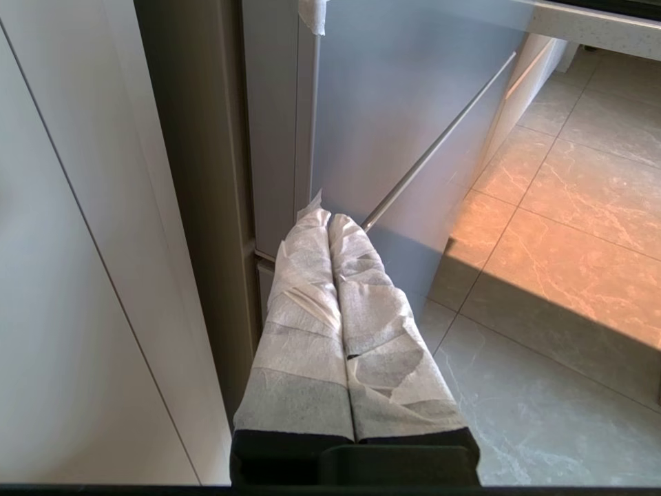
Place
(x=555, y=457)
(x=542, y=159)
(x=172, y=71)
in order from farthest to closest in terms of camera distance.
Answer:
(x=542, y=159) → (x=555, y=457) → (x=172, y=71)

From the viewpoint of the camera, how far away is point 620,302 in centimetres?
152.5

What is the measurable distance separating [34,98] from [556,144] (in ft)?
7.429

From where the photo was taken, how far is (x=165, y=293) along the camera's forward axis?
1.144 feet

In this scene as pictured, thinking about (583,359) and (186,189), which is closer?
(186,189)

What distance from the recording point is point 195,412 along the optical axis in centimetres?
49.2

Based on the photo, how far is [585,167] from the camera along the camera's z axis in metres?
2.018

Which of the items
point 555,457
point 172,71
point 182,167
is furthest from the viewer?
point 555,457

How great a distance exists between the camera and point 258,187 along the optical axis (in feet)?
1.076

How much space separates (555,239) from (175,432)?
1574 mm

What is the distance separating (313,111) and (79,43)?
12.3cm

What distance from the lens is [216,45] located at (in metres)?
0.249

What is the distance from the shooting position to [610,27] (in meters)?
0.638

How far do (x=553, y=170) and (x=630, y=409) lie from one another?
1046 mm

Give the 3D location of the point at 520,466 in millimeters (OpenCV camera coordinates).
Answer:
(460, 532, 1134)

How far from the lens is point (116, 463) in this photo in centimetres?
38.9

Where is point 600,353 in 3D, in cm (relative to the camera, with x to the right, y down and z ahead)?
(78.4, 30.7, 138.4)

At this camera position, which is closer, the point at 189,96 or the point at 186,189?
the point at 189,96

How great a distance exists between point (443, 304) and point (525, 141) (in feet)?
3.504

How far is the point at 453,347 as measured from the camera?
4.401 ft

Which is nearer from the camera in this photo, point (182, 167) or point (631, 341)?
point (182, 167)

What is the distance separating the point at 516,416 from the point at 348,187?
3.584ft

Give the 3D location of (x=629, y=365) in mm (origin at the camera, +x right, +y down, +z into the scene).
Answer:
(852, 337, 1366)
